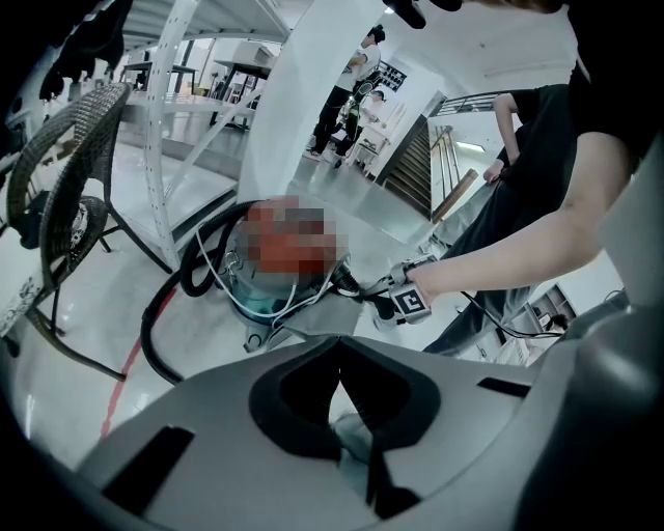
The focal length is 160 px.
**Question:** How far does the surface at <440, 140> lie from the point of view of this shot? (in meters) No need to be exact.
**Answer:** 3.08 m

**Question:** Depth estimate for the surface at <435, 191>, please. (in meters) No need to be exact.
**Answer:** 2.87 m

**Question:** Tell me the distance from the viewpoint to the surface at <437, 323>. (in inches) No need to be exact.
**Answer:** 45 in

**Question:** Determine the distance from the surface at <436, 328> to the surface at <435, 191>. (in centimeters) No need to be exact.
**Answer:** 305 cm

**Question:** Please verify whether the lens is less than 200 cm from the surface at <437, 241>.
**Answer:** Yes

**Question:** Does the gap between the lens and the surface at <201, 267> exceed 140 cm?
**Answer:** No

